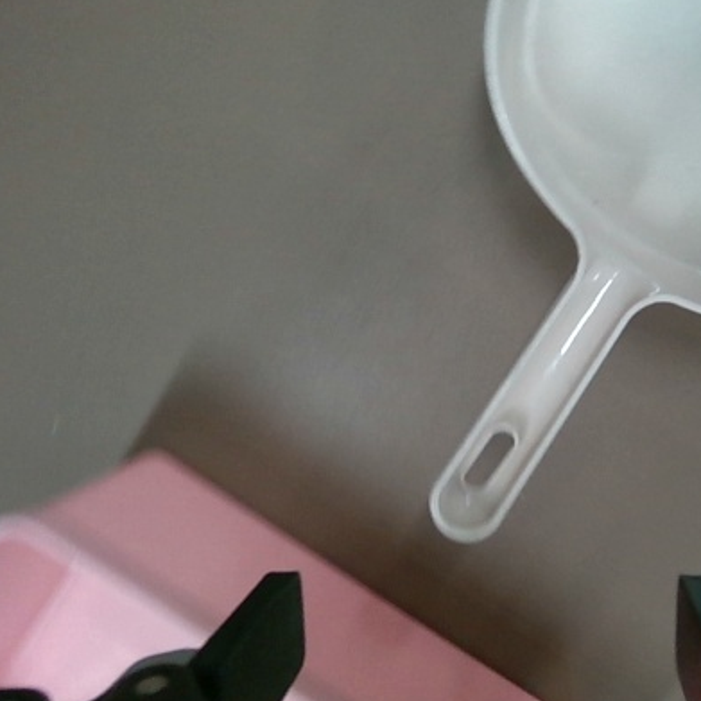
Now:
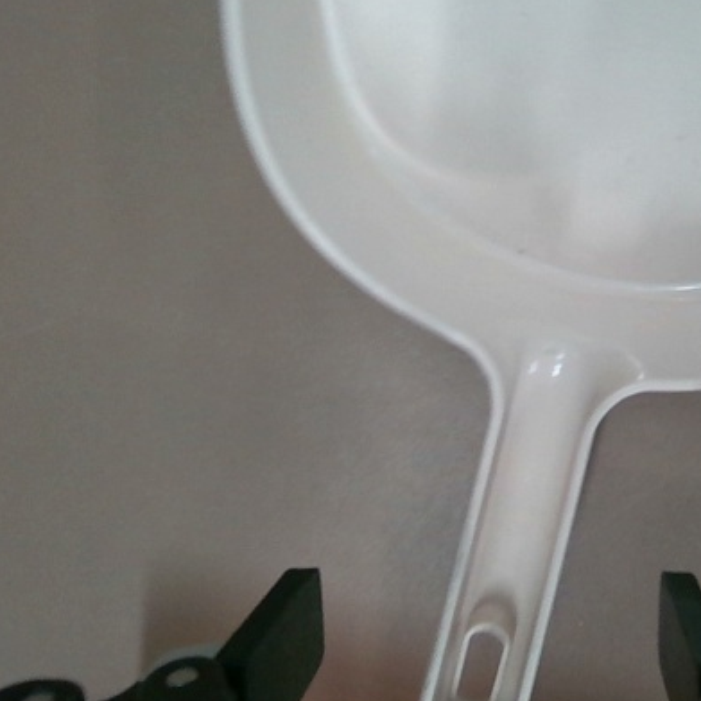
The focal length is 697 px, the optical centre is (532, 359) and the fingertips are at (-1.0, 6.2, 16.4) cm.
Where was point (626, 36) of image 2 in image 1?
out of view
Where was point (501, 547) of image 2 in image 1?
[534, 383]
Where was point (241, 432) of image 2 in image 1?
[328, 262]
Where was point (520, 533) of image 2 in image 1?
[548, 380]
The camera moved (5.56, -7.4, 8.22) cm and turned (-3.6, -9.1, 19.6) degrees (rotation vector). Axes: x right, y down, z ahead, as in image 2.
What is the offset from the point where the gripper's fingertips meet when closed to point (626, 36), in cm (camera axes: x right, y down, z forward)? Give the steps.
In image 1: out of view, so can't triangulate
Depth ~ 21.8 cm
Right of the camera = (x - centre x) * depth / focal length = (626 - 532) * 21.8 / 697 = 2.9 cm
Down from the camera = (y - centre y) * depth / focal length = (36 - 359) * 21.8 / 697 = -10.1 cm
Offset = (right, down, depth) - fingertips = (2.9, -10.1, 21.8) - (-1.0, 6.2, 16.4) = (3.9, -16.3, 5.4) cm
Between the fingers? no
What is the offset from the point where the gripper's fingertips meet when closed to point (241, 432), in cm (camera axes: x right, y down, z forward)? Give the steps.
In image 1: (328, 262)
Lens distortion: small
Without the rotation = (328, 262) rotated by (3.6, 9.1, -19.6) degrees = (414, 276)
Disparity in x = 414 - 241 = 173 px
Pixels from centre = 414 - 532 = -118 px
Depth = (focal length * move right - pixels from centre * move ahead) / disparity = (697 * 5.56 - (-118) * 8.22) / 173 = (3875.32 - (-969.96)) / 173 = 4845.28 / 173 = 28.0 cm
Right of the camera = (x - centre x) * depth / focal length = (241 - 532) * 28.0 / 697 = -11.7 cm
Down from the camera = (y - centre y) * depth / focal length = (432 - 359) * 28.0 / 697 = 2.9 cm
Offset = (right, down, depth) - fingertips = (-11.7, 2.9, 28.0) - (-1.0, 6.2, 16.4) = (-10.7, -3.3, 11.6) cm
Between the fingers? no
